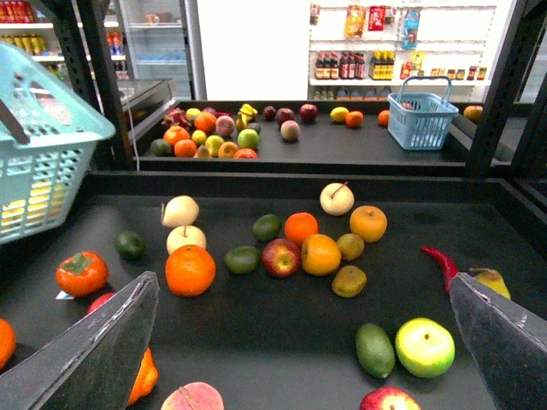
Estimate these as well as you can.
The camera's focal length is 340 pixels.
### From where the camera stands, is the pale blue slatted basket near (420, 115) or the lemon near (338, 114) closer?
the pale blue slatted basket

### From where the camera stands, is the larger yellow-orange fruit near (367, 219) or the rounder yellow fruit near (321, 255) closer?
the rounder yellow fruit

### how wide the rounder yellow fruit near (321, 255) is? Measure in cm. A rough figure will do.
8 cm

